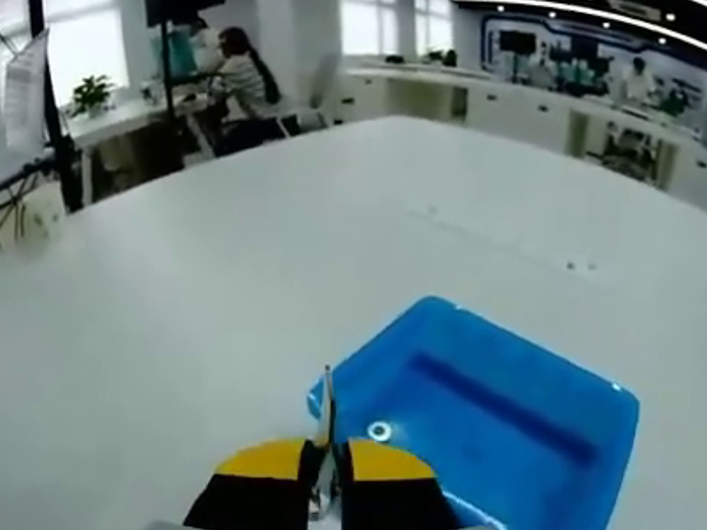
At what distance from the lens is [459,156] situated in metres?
0.72

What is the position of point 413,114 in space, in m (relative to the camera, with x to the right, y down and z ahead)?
(0.583, -1.400, 3.235)

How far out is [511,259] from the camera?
39.2 cm

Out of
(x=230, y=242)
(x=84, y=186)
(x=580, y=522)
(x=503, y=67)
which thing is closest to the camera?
(x=580, y=522)

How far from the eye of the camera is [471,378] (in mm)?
244

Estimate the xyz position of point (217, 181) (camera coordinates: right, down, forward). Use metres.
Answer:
(-0.236, -0.148, 0.607)

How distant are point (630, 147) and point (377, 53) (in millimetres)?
3884

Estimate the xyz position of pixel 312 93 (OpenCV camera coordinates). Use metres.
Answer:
(-0.244, -1.080, 2.144)

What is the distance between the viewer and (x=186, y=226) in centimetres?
46.0

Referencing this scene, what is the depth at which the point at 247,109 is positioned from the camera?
211.6cm

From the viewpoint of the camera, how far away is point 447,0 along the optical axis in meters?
5.24

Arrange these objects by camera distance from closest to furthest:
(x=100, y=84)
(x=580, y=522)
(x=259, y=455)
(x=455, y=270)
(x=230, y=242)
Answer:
(x=259, y=455) → (x=580, y=522) → (x=455, y=270) → (x=230, y=242) → (x=100, y=84)

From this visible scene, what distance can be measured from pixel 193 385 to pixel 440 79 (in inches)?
119.70

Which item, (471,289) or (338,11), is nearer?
(471,289)

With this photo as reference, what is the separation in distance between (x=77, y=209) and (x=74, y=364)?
62.3 cm

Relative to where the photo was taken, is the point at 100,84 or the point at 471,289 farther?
the point at 100,84

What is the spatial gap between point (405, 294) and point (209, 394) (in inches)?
7.56

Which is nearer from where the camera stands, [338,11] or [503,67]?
[338,11]

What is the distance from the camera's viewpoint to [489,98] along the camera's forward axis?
232.2 centimetres

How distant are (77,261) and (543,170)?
830 millimetres

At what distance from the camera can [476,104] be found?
2.41m

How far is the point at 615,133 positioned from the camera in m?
3.32

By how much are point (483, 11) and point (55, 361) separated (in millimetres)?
7297
